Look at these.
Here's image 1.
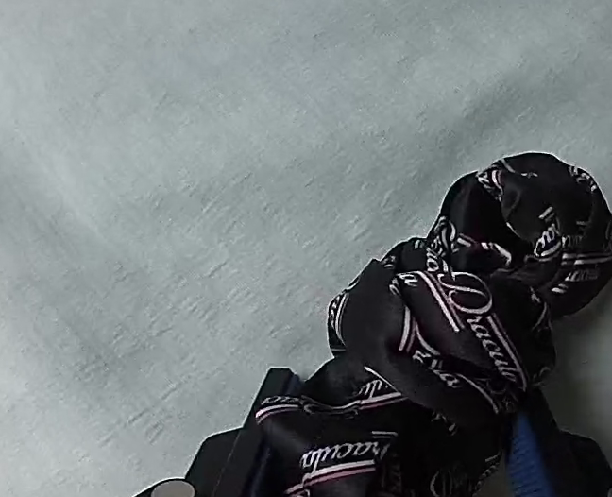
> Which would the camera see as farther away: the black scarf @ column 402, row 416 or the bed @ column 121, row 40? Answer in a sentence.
It's the bed.
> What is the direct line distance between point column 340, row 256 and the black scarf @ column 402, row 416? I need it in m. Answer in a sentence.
It's about 0.040 meters.
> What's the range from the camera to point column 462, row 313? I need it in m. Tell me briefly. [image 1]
0.082 meters from the camera.
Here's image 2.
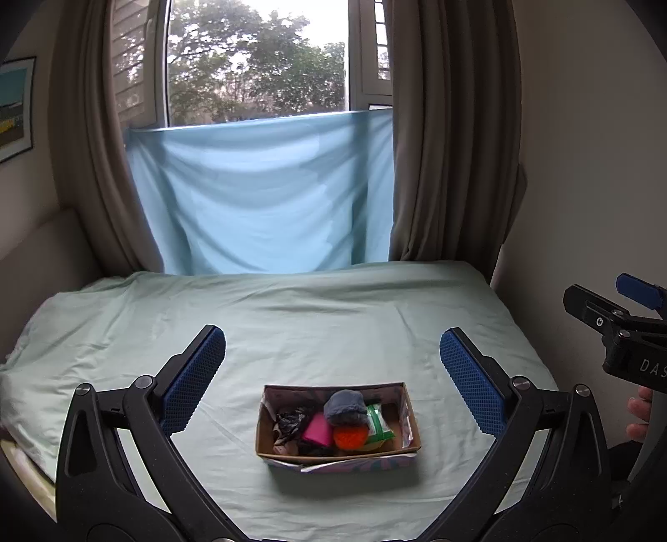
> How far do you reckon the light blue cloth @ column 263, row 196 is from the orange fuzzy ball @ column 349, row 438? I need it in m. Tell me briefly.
0.942 meters
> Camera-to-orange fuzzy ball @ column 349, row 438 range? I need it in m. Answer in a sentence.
The depth is 0.409 meters.
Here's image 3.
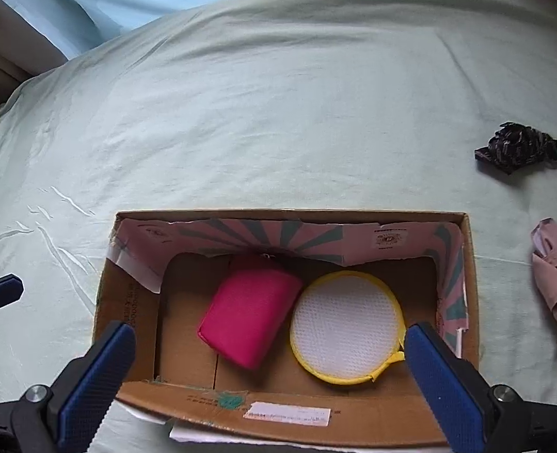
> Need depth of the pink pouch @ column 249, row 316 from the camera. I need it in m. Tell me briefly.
0.270 meters, roughly.
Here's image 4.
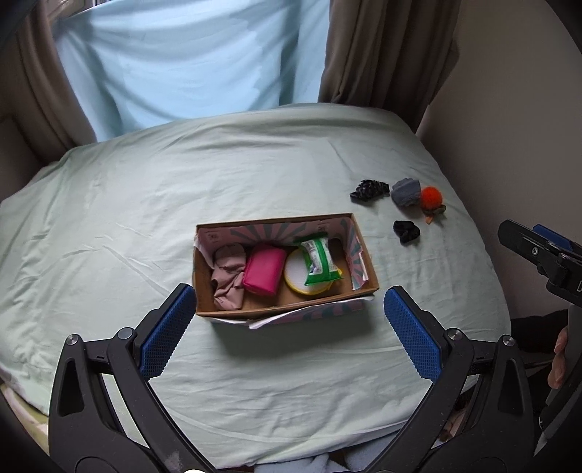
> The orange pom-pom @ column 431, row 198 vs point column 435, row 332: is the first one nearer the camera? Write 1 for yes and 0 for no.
0
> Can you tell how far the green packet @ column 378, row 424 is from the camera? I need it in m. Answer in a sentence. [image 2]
That's 0.442 meters.
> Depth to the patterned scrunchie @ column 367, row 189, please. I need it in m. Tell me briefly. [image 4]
0.549 meters from the camera.
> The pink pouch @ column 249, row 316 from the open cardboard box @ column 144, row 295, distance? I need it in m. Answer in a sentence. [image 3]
I'd say 0.118 meters.
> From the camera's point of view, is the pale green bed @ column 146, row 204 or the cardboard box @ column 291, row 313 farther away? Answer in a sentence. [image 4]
My answer is the pale green bed.
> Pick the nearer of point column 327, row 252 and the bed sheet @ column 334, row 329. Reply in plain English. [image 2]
The bed sheet @ column 334, row 329, by the look of it.
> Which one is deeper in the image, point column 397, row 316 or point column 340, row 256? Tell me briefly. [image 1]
Point column 340, row 256.
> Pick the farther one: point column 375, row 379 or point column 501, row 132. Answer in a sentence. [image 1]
Point column 501, row 132 is more distant.
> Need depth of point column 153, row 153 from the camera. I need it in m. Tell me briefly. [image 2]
Maybe 0.891 meters.
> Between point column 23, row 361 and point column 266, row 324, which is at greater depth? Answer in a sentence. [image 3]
The farther one is point column 23, row 361.
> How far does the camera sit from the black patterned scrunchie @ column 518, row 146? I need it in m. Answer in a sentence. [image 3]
It's roughly 0.260 meters from the lens.
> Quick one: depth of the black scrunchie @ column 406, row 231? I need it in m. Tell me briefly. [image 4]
Looks like 0.502 meters.
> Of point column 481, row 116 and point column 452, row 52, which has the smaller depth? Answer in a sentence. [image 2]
It looks like point column 452, row 52 is nearer.
